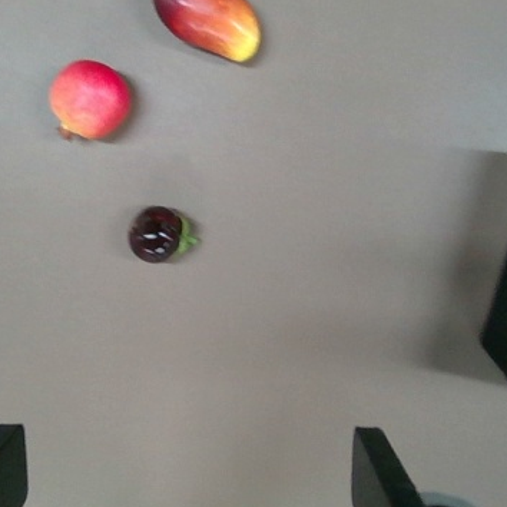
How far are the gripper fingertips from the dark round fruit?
429 millimetres
